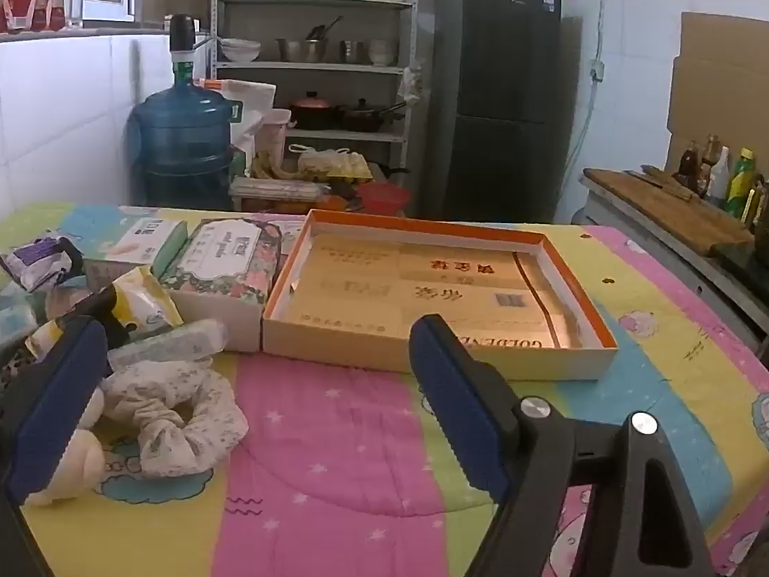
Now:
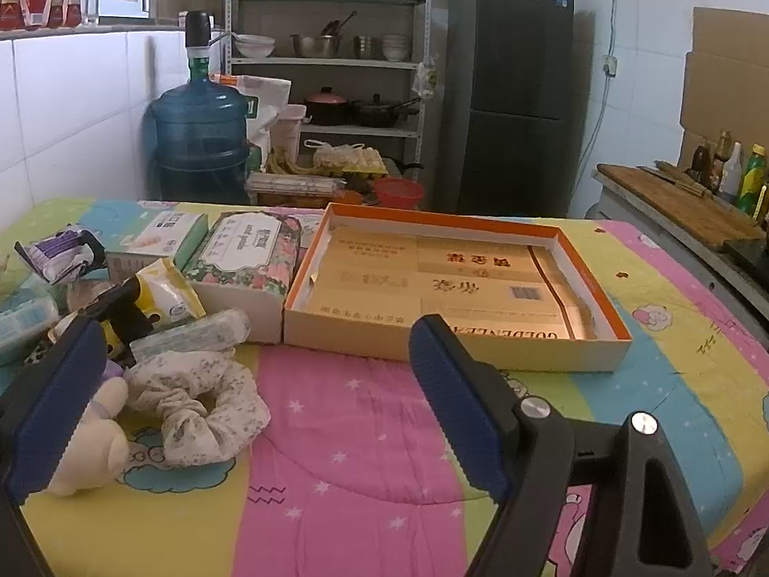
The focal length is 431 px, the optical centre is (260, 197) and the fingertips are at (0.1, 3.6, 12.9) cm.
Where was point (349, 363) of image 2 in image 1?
[329, 372]
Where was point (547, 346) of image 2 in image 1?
[532, 354]
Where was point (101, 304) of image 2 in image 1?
[78, 312]
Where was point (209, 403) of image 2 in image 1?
[186, 414]
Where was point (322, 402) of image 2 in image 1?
[300, 412]
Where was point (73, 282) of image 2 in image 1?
[52, 290]
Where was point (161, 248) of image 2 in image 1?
[139, 256]
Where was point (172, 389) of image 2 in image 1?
[149, 400]
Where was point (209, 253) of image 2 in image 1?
[187, 260]
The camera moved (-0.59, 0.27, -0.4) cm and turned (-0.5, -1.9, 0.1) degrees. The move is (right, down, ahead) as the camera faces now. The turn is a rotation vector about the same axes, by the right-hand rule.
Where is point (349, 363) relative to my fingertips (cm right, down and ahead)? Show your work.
Same point in image 1: (329, 372)
Lens distortion: small
Corrected for the turn = (329, 372) rotated by (0.5, 1.9, -0.1) degrees = (344, 369)
Shift in y = 369 - 363 = 6 px, too small to triangulate
Estimated depth ~ 30.6 cm
Right of the camera ~ 6.8 cm
Down from the camera ~ 12.6 cm
From the fingertips = (right, down, depth) - fingertips = (6.8, 12.6, 30.6) - (0.1, 3.6, 12.9) = (6.7, 9.0, 17.7) cm
Between the fingers? no
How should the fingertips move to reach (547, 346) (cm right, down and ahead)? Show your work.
Same point in image 1: (532, 354)
Lens distortion: too large to triangulate
Estimated depth ~ 26.0 cm
Right of the camera ~ 21.9 cm
Down from the camera ~ 11.3 cm
From the fingertips = (right, down, depth) - fingertips = (21.9, 11.3, 26.0) - (0.1, 3.6, 12.9) = (21.8, 7.7, 13.1) cm
Between the fingers? no
